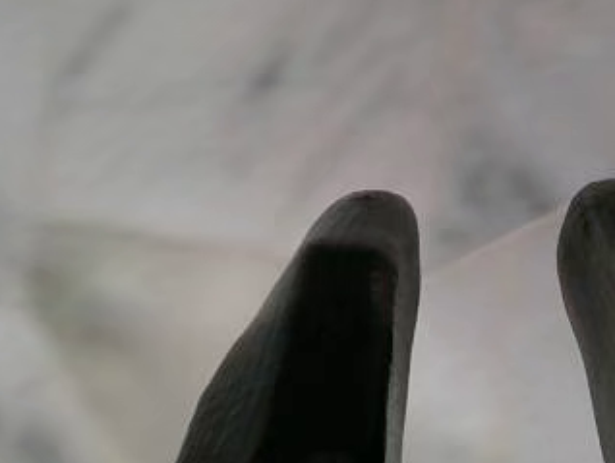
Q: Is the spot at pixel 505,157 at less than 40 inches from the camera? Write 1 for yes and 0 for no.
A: 1
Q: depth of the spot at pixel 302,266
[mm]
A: I'd estimate 79 millimeters.
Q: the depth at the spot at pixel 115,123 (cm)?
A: Close to 82.9 centimeters.
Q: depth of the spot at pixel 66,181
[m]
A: About 0.852 meters from the camera.
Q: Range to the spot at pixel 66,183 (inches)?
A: Roughly 33.5 inches from the viewpoint.
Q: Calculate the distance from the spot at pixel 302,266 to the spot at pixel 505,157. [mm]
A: Around 595 millimeters, point to point.
